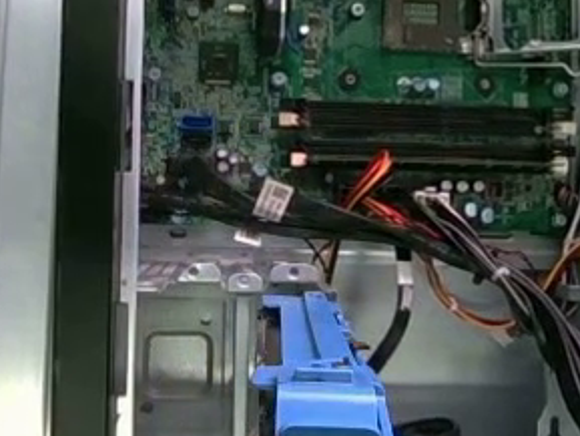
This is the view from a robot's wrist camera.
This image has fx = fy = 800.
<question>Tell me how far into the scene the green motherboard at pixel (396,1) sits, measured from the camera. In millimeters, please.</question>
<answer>430 millimeters</answer>
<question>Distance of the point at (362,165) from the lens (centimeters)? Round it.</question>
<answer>42 centimeters</answer>
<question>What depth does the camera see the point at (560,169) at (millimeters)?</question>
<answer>435 millimeters</answer>
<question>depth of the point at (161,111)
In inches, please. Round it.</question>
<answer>16 inches</answer>
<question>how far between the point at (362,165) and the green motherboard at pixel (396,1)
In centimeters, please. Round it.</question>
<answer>9 centimeters</answer>
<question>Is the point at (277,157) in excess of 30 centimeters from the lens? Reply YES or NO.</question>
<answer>YES</answer>
